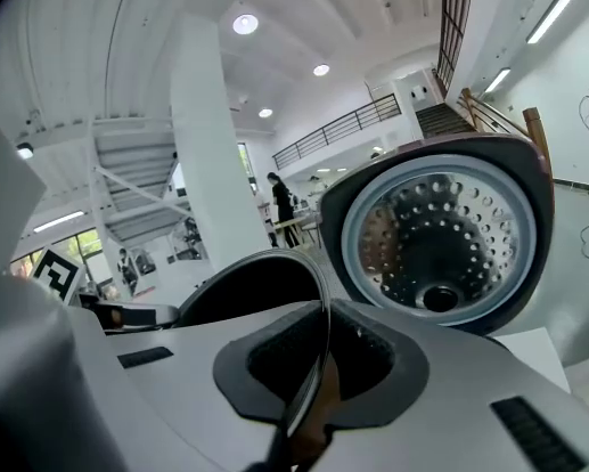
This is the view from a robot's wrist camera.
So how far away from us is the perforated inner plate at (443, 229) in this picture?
about 140mm
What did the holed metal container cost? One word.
Unknown
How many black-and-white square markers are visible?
There is one black-and-white square marker.
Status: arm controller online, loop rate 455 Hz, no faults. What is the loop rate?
455 Hz
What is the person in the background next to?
The person in black is standing next to a table.
